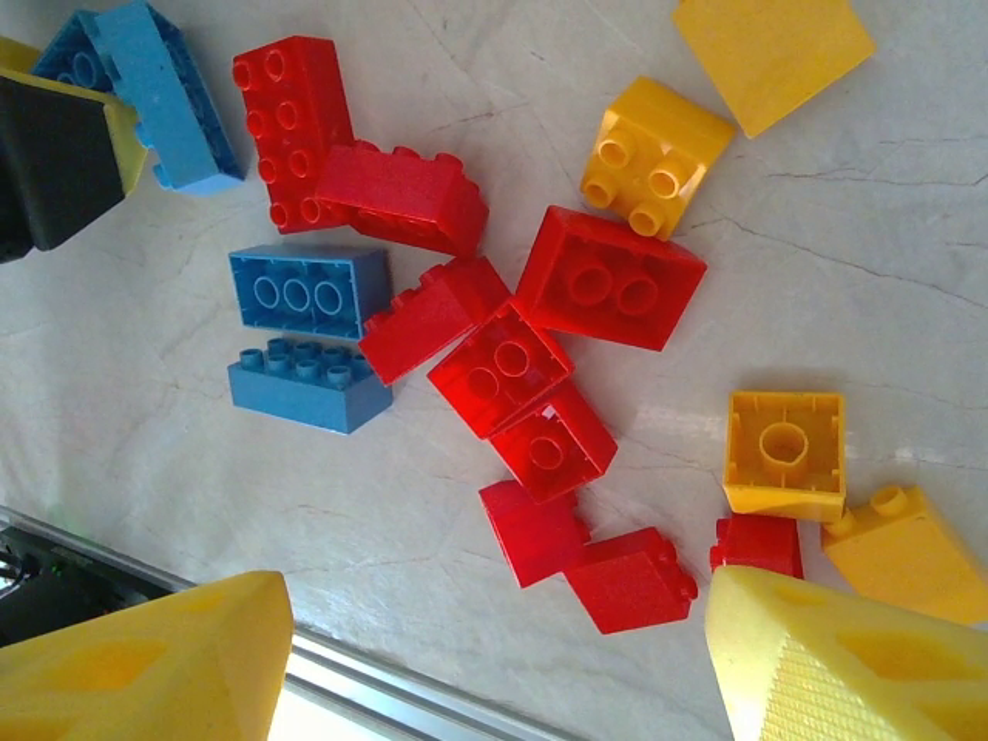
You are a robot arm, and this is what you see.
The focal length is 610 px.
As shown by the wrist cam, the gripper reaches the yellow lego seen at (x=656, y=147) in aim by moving up.
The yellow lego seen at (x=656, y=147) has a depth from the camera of one hundred sixty-one millimetres.
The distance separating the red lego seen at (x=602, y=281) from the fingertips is one hundred fourteen millimetres.
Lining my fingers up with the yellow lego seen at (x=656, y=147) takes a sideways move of forty-three millimetres right.
